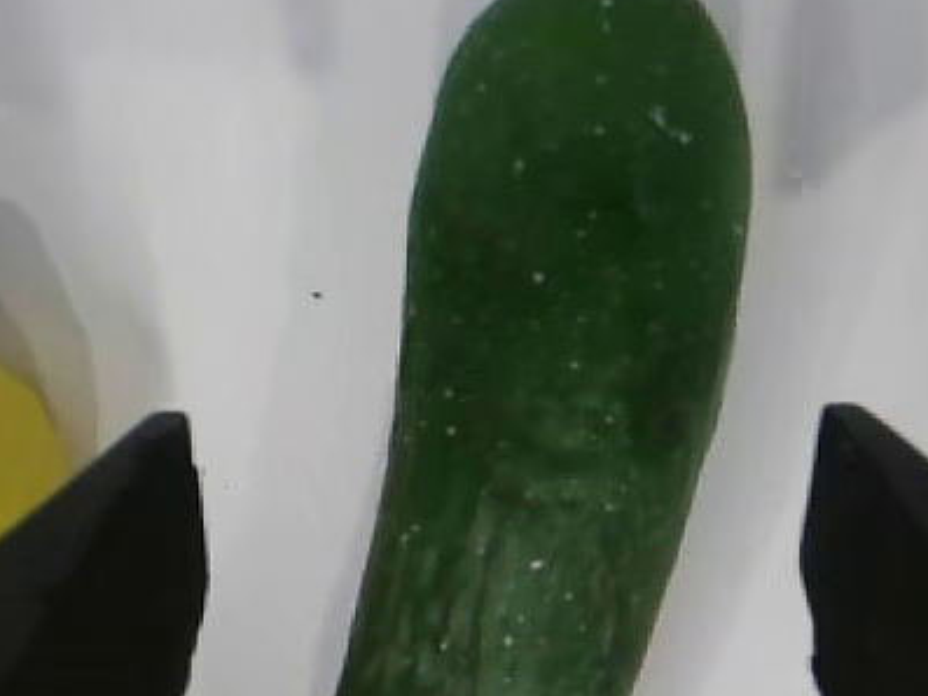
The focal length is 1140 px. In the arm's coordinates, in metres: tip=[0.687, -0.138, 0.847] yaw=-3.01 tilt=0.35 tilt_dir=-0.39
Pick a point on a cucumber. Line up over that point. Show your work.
Cucumber: pixel (562, 430)
Spot straight below the gripper: (533, 429)
Gap right in the picture ~ 0.003 m
Gap up in the picture ~ 0.000 m
Picture right, in the arm's axes = (cos(yaw), sin(yaw)) = (cos(-3.01), sin(-3.01)) = (-0.991, -0.131)
Picture up, in the arm's axes = (-sin(yaw), cos(yaw)) = (0.131, -0.991)
Move = gap right * picture right + gap up * picture up = 0.003 * (-0.991, -0.131) + 0.000 * (0.131, -0.991) = (-0.003, 0.000) m
Goal = tip + move = (0.687, -0.138) + (-0.003, 0.000) = (0.684, -0.138) m
Distance to move = sqrt((-0.003)**2 + 0.000**2) = 0.003 m
Lined up before moving (within 0.02 m)? 0.003 < 0.02, so yes
